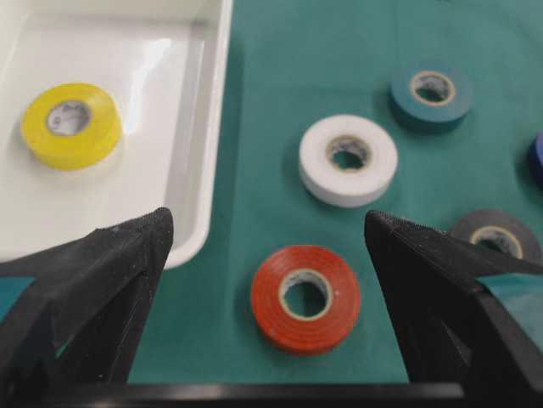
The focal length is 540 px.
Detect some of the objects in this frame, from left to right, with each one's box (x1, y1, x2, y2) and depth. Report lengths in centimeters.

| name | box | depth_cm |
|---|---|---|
| white plastic tray | [0, 0, 232, 268] | 48.8 |
| yellow tape roll | [21, 83, 121, 170] | 43.9 |
| red tape roll | [251, 246, 361, 355] | 37.4 |
| white tape roll | [299, 115, 398, 207] | 43.9 |
| blue tape roll | [391, 62, 473, 133] | 47.2 |
| black tape roll | [451, 209, 541, 264] | 39.1 |

